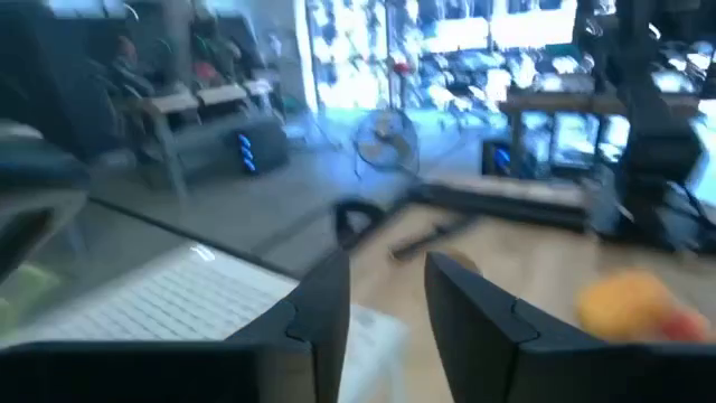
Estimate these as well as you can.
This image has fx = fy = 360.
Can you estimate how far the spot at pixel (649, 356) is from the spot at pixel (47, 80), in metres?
4.758 metres.
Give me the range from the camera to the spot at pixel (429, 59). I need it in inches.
171.2 inches.
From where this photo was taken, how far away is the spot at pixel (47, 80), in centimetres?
347.0 centimetres.
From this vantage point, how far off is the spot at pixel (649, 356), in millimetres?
35 millimetres.
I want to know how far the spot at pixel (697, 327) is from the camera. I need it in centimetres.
34.5 centimetres.
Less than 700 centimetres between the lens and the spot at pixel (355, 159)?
Yes.
